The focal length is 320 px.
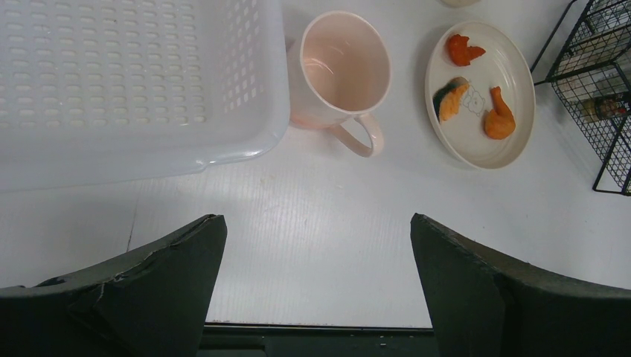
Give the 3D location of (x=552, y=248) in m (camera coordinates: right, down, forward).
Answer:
(0.362, 0.105, 0.497)

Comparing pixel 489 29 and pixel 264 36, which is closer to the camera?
pixel 264 36

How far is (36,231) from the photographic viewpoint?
24.8 centimetres

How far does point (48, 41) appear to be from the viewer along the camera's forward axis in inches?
9.98

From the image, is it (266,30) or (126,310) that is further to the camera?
(266,30)

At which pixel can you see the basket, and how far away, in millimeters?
(111, 75), 271 millimeters

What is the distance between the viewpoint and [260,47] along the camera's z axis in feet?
0.75

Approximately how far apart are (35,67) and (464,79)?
45.1 cm

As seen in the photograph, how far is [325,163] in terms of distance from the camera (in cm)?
34.7

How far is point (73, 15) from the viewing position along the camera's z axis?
0.854 feet

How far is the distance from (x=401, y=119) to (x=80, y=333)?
1.224 ft

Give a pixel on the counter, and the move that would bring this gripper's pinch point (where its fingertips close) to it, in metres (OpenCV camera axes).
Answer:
[312,237], offset (-0.007, 0.040, 0.190)

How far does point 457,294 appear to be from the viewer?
0.323 ft

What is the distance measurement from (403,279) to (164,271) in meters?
0.34

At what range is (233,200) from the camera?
30.8 cm

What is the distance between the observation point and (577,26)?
0.48m

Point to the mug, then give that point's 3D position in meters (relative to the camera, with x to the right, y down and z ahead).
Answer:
(342, 68), at (0.023, -0.115, 0.328)

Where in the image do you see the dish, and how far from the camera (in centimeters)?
[514,71], 46.0 centimeters

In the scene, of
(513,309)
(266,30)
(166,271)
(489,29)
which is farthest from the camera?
(489,29)

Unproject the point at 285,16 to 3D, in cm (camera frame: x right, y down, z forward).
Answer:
(-3.6, -17.1, 33.4)

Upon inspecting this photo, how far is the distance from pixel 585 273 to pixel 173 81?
2.195ft
